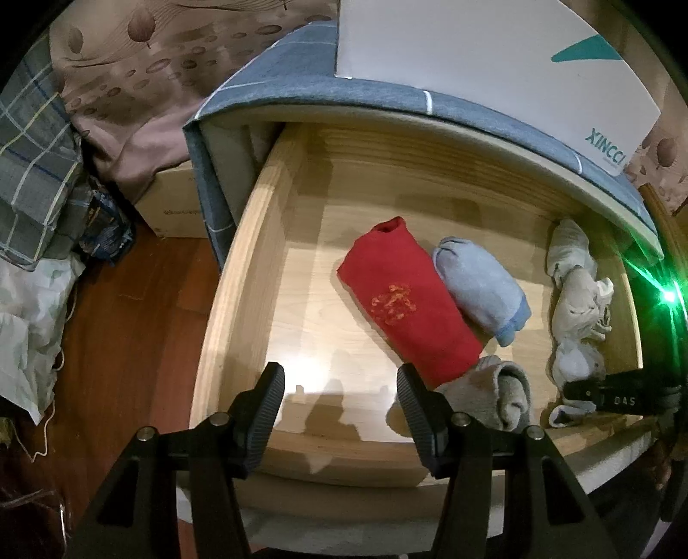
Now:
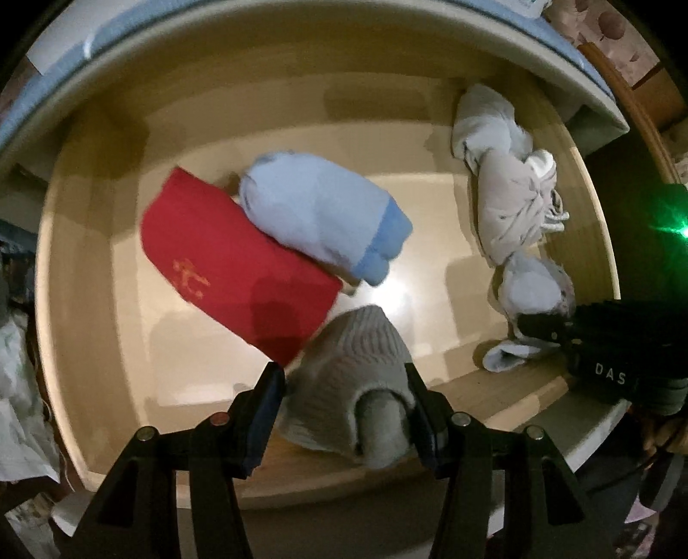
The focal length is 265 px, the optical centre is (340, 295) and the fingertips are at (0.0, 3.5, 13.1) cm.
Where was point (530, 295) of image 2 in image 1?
[573, 365]
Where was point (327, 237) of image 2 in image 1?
[492, 306]
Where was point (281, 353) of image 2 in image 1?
[444, 374]
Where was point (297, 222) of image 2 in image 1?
[477, 291]
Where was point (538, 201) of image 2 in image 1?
[595, 310]
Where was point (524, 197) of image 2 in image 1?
[588, 304]
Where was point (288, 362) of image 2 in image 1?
[444, 381]
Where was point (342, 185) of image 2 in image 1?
[504, 276]
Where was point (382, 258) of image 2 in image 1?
[514, 328]
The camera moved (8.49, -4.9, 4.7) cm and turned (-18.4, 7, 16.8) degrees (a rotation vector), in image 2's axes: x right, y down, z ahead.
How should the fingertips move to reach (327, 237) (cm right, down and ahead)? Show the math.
Same point in image 1: (492, 306)
Lens distortion: too large to triangulate
Depth ≈ 12.6 cm
Right of the camera = (x - centre x) × depth / focal length = (327 - 340) × 12.6 / 265 = -0.6 cm
Down from the camera = (y - centre y) × depth / focal length = (237 - 295) × 12.6 / 265 = -2.8 cm
From the fingertips = (right, down, depth) - fingertips = (-0.6, -2.8, 12.6) - (0.0, 3.5, 13.1) = (-0.6, -6.3, -0.5) cm
Is that point where the fingertips would close? no
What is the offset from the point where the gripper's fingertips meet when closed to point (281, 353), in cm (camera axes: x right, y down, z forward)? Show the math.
Same point in image 1: (444, 374)
Lens distortion: too large to triangulate
Depth ≈ 12.9 cm
Right of the camera = (x - centre x) × depth / focal length = (281 - 340) × 12.9 / 265 = -2.9 cm
Down from the camera = (y - centre y) × depth / focal length = (353 - 295) × 12.9 / 265 = 2.8 cm
From the fingertips = (right, down, depth) - fingertips = (-2.9, 2.8, 12.9) - (0.0, 3.5, 13.1) = (-2.9, -0.7, -0.2) cm
Is that point where the fingertips would close? maybe
